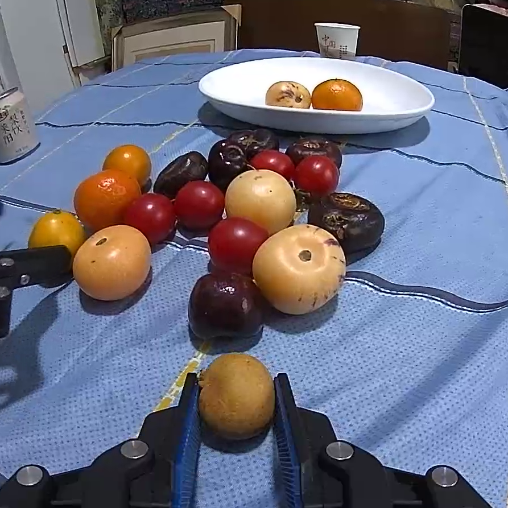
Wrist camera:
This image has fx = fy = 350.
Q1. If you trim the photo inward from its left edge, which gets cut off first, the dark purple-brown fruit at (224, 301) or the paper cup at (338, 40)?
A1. the dark purple-brown fruit

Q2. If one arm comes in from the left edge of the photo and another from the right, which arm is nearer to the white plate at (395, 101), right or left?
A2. right

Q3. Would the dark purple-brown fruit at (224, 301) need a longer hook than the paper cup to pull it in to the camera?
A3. no

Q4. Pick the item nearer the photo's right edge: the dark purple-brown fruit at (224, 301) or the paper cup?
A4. the paper cup

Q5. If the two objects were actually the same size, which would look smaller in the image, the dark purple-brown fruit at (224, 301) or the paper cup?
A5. the paper cup

